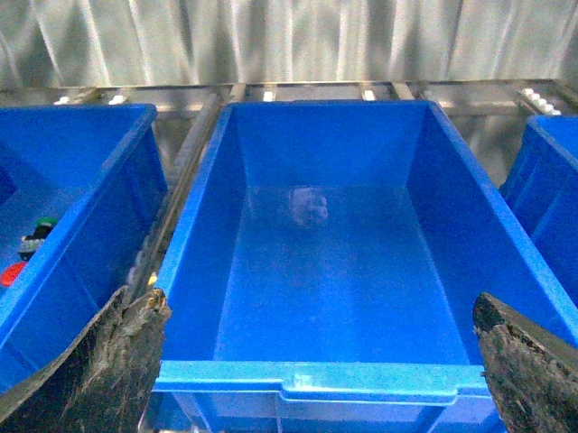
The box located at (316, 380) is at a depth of 240mm.
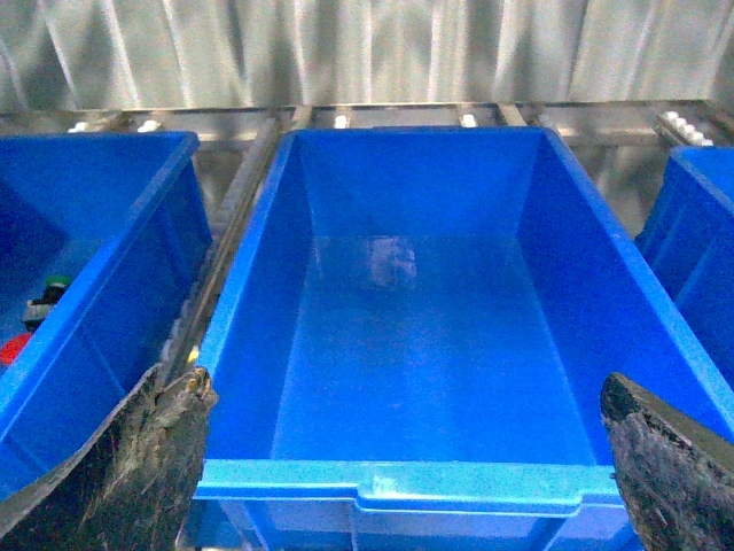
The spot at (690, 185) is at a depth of 505mm.
